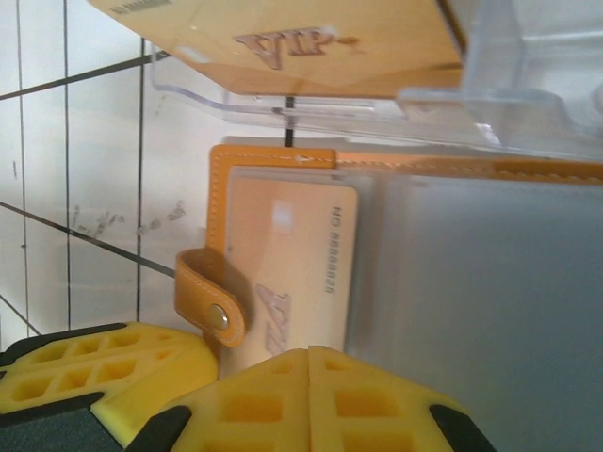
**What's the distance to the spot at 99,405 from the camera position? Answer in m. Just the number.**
0.101

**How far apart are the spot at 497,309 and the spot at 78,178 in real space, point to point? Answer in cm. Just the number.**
24.9

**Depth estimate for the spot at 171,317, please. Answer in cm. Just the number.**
17.8

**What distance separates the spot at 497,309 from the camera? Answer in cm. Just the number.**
8.6

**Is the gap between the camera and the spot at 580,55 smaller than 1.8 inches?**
Nope

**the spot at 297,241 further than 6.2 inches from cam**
Nope

